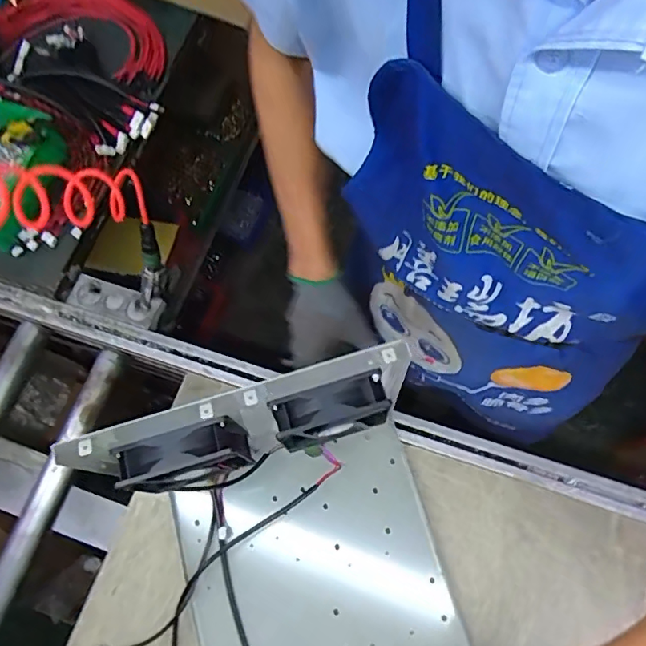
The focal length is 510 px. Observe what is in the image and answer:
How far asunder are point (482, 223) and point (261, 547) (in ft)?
1.706

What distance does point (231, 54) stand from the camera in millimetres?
1300

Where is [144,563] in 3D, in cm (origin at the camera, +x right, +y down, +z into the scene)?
(-24.2, 32.7, 68.4)

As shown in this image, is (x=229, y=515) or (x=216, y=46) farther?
(x=216, y=46)

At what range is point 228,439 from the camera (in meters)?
0.539

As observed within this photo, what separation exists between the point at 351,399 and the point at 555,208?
284 mm

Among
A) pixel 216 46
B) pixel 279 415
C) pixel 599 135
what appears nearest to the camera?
pixel 599 135

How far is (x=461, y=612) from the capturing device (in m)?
0.635

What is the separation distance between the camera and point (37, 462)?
99.6cm

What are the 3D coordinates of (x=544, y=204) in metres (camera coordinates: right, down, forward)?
(0.122, -0.065, 0.282)

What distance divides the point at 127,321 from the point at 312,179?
43.3cm

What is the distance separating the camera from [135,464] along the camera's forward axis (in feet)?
1.609

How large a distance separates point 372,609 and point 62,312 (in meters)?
0.642

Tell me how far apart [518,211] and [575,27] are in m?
0.143

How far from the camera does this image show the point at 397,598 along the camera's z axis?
25.32 inches

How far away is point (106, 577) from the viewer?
675 mm

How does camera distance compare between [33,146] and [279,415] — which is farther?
[33,146]

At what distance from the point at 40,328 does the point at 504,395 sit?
0.730 meters

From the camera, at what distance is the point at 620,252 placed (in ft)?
0.886

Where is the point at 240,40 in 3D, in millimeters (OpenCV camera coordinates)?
(-204, -697, 1297)

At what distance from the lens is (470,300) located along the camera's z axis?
415 millimetres

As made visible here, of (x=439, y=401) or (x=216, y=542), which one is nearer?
(x=216, y=542)

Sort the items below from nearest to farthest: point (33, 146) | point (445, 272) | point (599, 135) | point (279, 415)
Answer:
point (599, 135)
point (445, 272)
point (279, 415)
point (33, 146)
